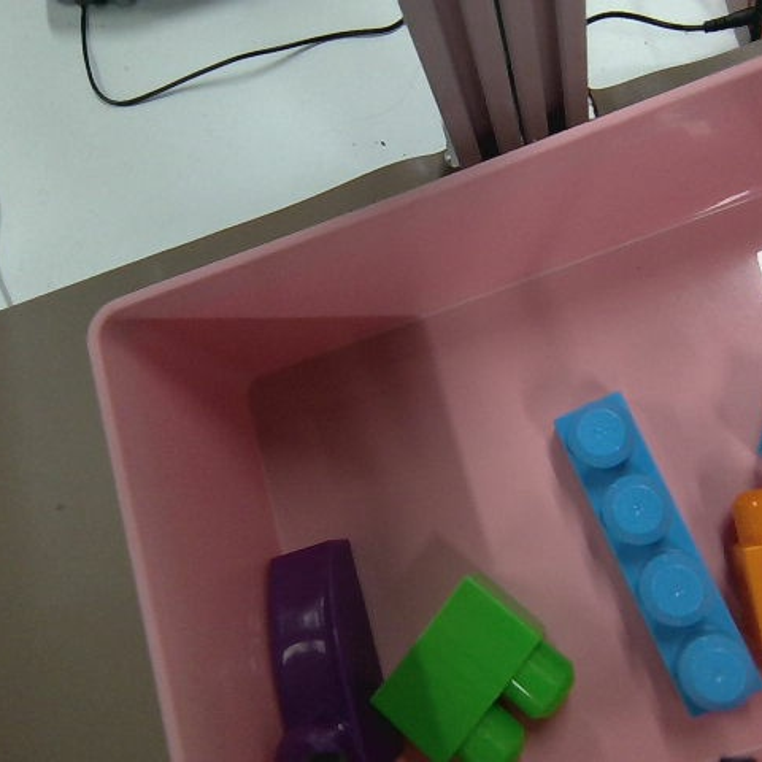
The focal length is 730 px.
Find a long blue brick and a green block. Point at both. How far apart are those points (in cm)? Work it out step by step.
Long blue brick: at (700, 646), depth: about 27.5 cm
Green block: at (483, 651), depth: about 29.1 cm
Gap across the image: about 8.2 cm
Depth gap = 29.1 - 27.5 = 1.6 cm
Straight-line distance = sqrt(gap across the image^2 + depth gap^2) = sqrt(8.2^2 + 1.6^2) = 8.4 cm
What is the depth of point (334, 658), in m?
0.30
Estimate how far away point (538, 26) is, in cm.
26.5
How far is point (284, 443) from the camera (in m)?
0.36
